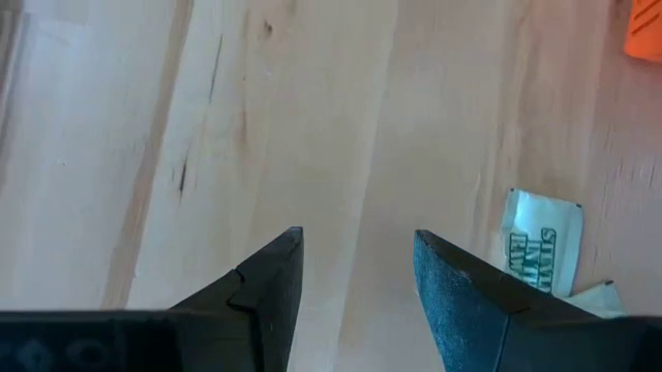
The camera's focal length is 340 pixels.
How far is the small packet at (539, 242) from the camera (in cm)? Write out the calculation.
Actual size ~ 3.3 cm
Opposite edges: (502, 234), (578, 252)
Apparent size = sqrt((578 - 502)**2 + (252 - 234)**2) = 78 px
Distance from the camera = focal length * actual size / apparent size = 340 * 3.3 / 78 = 14.4 cm
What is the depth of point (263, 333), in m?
0.063
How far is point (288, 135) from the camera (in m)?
0.144
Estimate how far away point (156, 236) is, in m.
0.141
